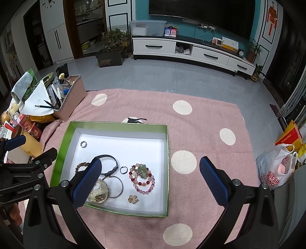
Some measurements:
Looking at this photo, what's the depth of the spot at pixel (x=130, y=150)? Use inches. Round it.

12 inches

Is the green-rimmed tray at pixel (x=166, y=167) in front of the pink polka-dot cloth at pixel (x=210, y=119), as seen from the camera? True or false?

true

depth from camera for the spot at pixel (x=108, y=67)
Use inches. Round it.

59 inches

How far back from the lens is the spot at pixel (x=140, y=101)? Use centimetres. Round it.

43 centimetres

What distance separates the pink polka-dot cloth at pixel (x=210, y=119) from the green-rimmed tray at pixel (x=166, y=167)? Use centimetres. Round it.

26 centimetres

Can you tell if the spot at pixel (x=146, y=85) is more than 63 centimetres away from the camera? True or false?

true

